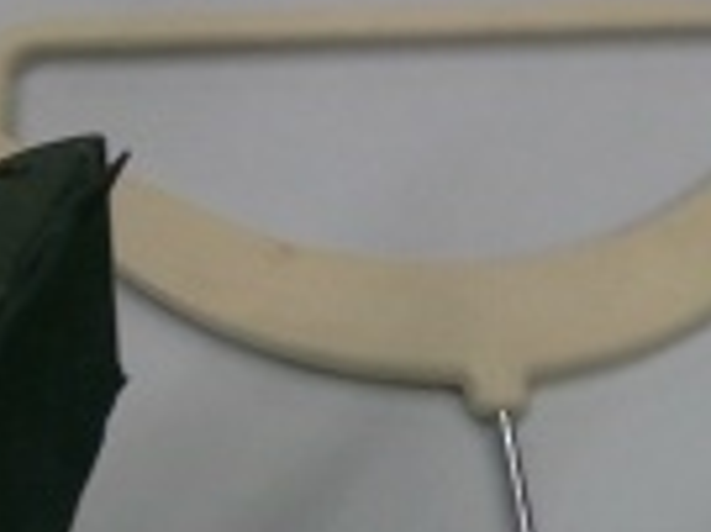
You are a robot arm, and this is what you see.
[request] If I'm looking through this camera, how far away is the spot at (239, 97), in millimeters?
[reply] 191 millimeters
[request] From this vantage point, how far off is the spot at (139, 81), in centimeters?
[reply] 19.1 centimeters
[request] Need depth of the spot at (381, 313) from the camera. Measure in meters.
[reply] 0.169 meters
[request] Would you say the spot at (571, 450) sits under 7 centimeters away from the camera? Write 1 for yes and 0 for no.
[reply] 0
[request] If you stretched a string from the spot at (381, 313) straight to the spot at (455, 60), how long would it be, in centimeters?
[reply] 5.4 centimeters
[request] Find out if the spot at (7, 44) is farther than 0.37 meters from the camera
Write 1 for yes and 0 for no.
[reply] 0
